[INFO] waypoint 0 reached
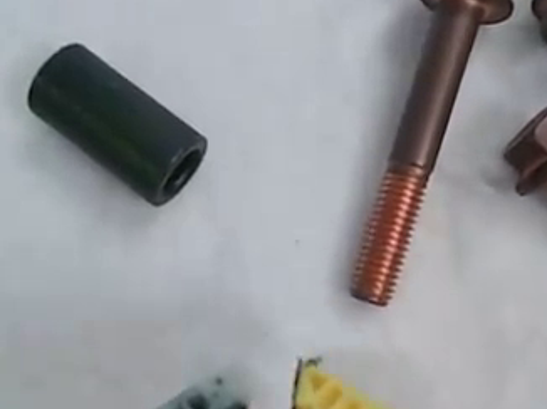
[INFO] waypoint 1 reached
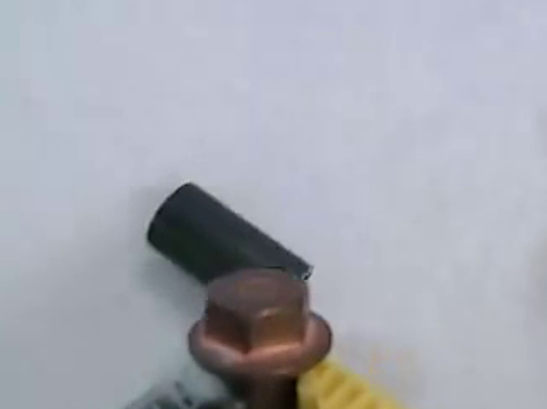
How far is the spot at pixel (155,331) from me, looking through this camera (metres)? 0.184
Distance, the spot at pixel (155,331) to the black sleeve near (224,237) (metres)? 0.032
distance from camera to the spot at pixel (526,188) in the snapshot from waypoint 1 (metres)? 0.182
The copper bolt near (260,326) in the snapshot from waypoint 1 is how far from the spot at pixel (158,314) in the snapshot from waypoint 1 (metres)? 0.083
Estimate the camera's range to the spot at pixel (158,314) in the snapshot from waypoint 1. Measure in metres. 0.185
